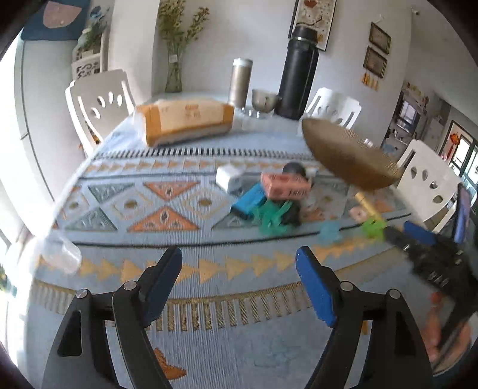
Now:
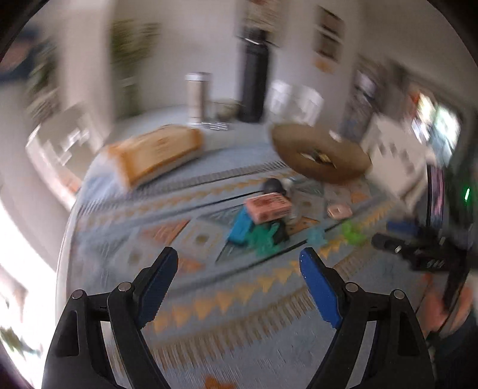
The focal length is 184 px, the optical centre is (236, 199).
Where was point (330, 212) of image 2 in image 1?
[350, 212]
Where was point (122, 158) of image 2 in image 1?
[146, 115]
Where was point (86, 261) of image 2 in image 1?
[84, 200]
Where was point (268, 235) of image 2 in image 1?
[277, 213]
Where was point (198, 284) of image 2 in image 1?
[185, 245]
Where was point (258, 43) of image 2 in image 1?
[302, 39]
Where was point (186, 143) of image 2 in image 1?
[215, 116]
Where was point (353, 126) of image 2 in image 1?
[389, 149]
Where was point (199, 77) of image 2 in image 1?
[242, 62]
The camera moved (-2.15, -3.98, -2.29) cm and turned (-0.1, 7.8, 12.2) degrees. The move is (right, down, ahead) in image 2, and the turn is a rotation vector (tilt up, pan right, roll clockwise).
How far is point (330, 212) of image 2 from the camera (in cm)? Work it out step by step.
Match in image 1: (350, 212)
Lens distortion: too large to triangulate
Depth ~ 29.8 cm
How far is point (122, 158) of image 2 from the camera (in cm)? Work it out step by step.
Match in image 1: (146, 115)
Lens distortion: too large to triangulate
Depth ~ 26.9 cm
